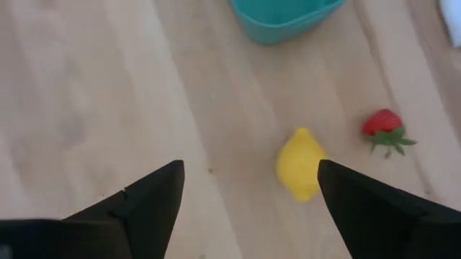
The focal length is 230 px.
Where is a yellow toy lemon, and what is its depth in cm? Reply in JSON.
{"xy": [301, 155], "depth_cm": 19.6}
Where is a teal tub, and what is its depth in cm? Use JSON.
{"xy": [276, 28], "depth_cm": 17.1}
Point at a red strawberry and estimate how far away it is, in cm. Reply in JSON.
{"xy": [383, 130], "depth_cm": 20.0}
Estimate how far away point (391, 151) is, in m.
0.221
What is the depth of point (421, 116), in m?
0.221
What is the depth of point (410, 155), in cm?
22.0
